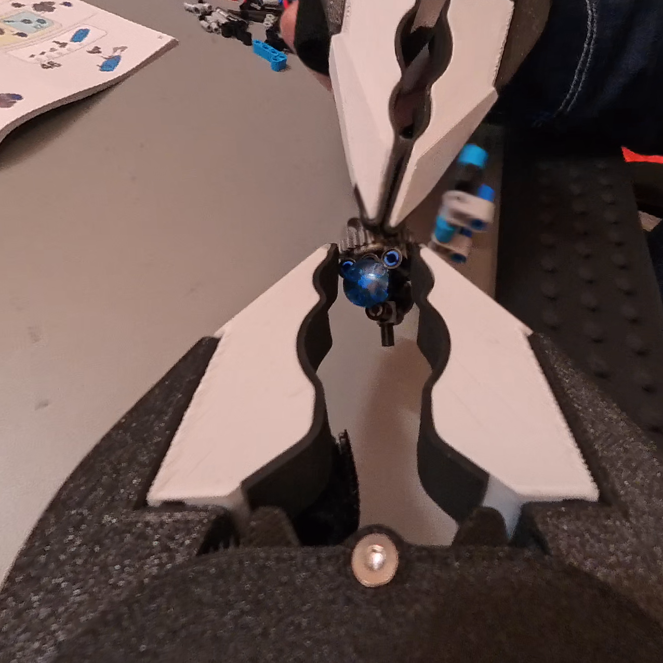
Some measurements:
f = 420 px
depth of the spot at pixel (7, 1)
Approximately 11.8 inches
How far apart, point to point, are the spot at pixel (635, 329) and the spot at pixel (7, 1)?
Approximately 18.3 inches
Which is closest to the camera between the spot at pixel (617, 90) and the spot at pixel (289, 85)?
The spot at pixel (617, 90)
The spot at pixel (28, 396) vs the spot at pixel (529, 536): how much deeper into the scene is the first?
Approximately 4.6 inches
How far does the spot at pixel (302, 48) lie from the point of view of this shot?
Approximately 6.0 inches
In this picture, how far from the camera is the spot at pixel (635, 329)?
Approximately 8.4 inches
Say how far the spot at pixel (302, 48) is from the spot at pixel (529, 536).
Approximately 6.7 inches
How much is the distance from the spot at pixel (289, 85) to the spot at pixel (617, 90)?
Approximately 9.5 inches
